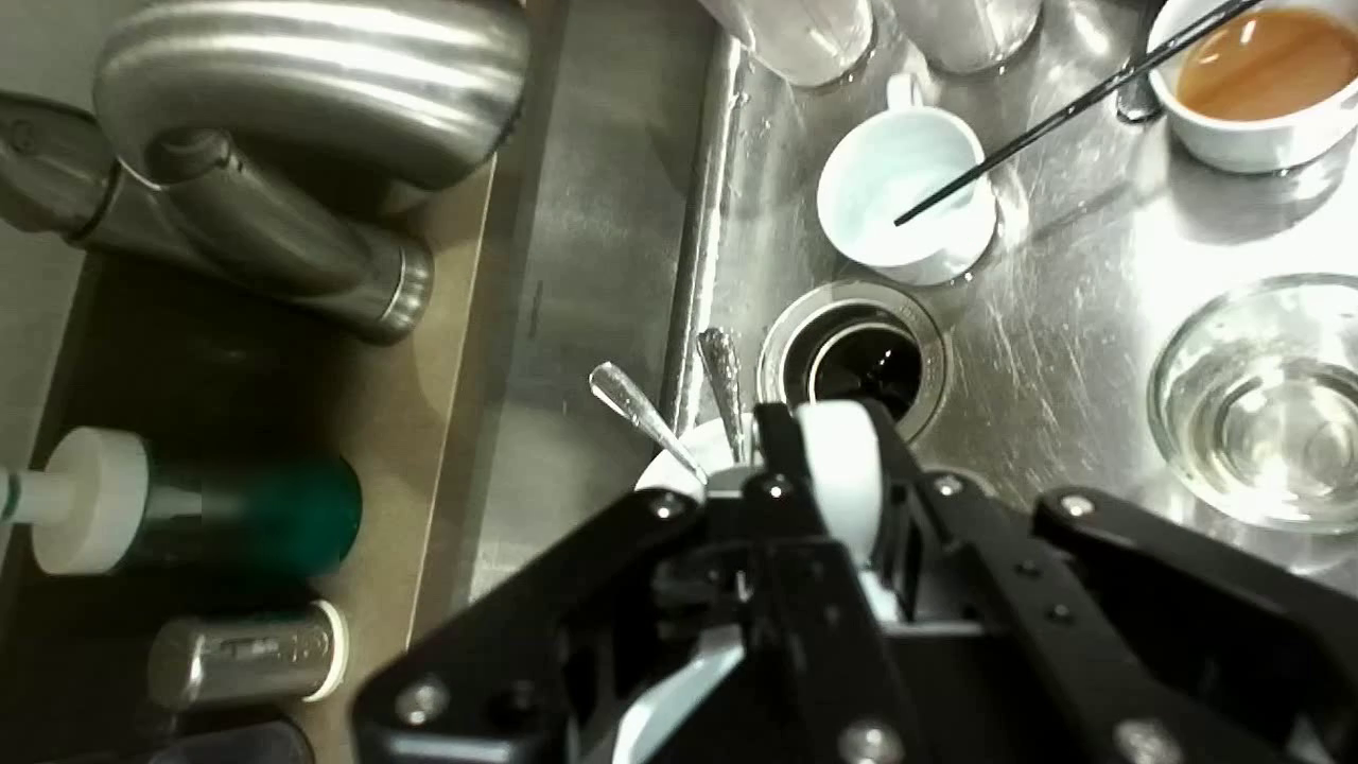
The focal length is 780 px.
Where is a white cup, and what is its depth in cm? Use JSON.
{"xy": [898, 157], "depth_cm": 42.4}
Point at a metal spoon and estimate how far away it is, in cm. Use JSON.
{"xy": [615, 388], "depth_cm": 45.2}
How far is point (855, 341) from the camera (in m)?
0.495
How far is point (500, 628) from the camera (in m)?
0.094
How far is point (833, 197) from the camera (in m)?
0.434
